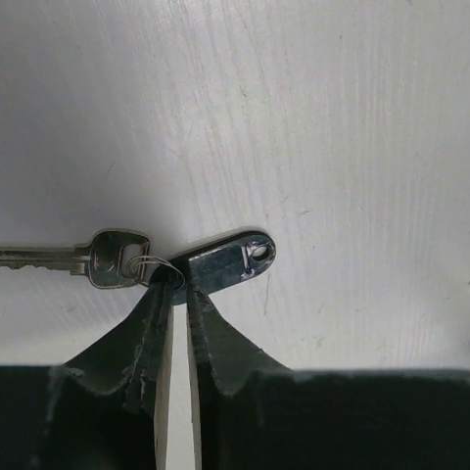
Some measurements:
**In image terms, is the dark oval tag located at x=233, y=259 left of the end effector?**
nope

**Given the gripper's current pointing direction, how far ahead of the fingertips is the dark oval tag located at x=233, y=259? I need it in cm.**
1.2cm

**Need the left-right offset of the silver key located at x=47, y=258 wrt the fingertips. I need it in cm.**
left by 4.3cm

